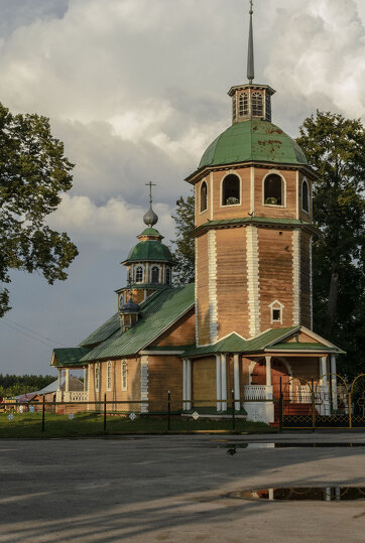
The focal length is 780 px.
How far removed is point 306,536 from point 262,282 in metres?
31.7

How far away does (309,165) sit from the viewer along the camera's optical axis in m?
41.7

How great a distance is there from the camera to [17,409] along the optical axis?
2746 inches

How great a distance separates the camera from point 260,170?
4052 cm

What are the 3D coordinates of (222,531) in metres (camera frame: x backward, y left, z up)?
(-8.19, -0.42, -2.72)

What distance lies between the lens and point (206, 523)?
870 centimetres

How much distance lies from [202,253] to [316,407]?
33.7 ft

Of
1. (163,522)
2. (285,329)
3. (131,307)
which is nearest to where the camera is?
(163,522)

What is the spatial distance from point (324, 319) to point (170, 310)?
398 inches

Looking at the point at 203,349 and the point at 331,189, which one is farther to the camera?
the point at 331,189

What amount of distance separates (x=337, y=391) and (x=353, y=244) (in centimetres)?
1348

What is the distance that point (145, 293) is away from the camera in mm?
65940

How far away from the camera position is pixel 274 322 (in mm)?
39281

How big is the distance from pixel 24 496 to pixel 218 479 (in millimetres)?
3638

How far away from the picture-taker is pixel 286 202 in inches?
1601

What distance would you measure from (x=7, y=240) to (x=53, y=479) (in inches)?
994

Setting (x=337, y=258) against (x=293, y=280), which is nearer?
(x=293, y=280)

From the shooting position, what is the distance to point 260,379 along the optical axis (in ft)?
127

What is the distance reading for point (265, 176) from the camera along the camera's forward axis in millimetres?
40573

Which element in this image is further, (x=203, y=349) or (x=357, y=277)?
(x=357, y=277)

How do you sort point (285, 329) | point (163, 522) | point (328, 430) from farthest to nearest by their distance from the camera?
point (285, 329) > point (328, 430) > point (163, 522)

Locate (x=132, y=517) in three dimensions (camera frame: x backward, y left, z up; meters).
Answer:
(-9.08, 0.58, -2.85)

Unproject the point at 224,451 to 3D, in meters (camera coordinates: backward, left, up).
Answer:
(-19.10, -1.02, -4.41)
